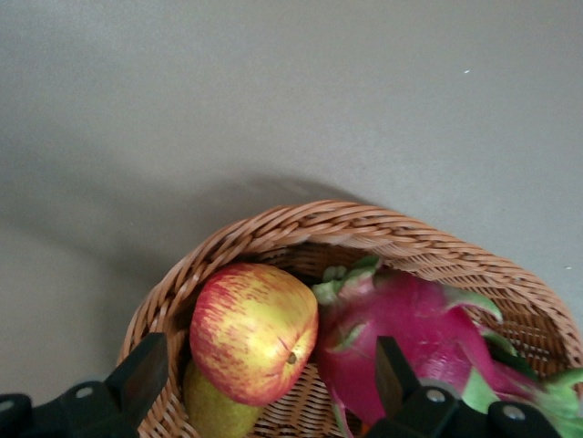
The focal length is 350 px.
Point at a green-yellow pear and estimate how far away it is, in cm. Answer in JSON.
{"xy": [214, 416], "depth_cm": 22.0}
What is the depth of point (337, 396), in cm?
20.7
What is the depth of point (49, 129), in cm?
21.9
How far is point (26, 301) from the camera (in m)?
0.243
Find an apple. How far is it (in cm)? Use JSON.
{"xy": [254, 333], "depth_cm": 17.2}
